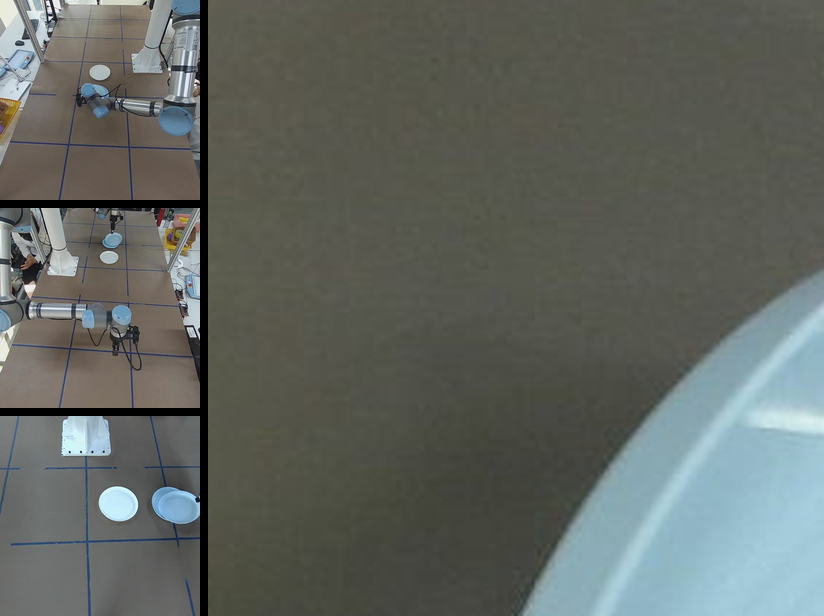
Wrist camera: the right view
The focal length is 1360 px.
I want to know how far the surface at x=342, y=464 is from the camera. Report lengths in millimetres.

199 millimetres.

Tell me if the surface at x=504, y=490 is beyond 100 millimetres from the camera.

Yes

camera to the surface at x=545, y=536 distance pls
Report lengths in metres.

I'd estimate 0.215 metres.

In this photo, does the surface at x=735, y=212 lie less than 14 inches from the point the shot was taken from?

Yes

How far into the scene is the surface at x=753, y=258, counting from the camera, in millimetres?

227 millimetres, roughly.

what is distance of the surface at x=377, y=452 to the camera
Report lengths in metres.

0.201 metres or so.

